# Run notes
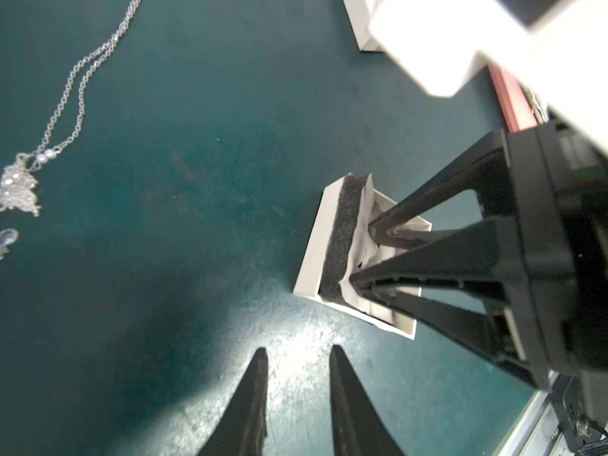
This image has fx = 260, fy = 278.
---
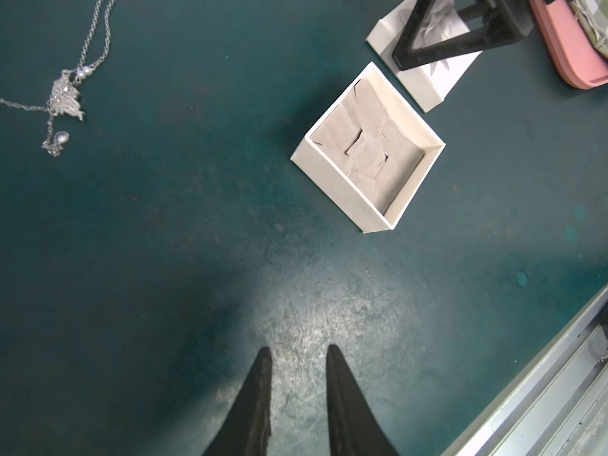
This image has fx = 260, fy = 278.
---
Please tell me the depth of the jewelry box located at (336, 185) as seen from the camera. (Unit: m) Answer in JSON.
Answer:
{"answer_m": 0.158}
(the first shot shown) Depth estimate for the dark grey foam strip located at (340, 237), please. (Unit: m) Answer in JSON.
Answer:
{"answer_m": 0.151}
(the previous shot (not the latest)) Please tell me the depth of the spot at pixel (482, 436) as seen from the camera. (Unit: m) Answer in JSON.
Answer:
{"answer_m": 0.214}
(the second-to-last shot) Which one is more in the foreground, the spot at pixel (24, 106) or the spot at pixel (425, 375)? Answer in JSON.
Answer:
{"answer": "spot at pixel (24, 106)"}
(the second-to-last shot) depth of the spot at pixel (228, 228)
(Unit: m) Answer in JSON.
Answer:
{"answer_m": 0.148}
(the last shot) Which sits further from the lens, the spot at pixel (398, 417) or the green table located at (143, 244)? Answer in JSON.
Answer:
{"answer": "spot at pixel (398, 417)"}
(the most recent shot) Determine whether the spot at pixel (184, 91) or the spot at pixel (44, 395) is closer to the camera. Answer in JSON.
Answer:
{"answer": "spot at pixel (44, 395)"}
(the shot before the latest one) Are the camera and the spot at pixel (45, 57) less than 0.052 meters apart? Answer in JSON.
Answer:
{"answer": false}
